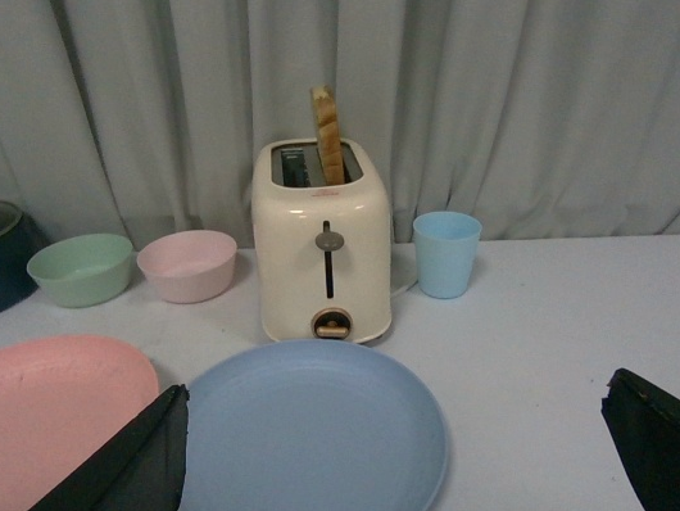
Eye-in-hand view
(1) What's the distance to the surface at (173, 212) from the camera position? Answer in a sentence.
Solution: It's 66.7cm away.
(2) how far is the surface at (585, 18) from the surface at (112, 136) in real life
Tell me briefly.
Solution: Close to 56.0cm.
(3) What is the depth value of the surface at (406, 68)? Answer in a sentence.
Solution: I'd say 59.0cm.
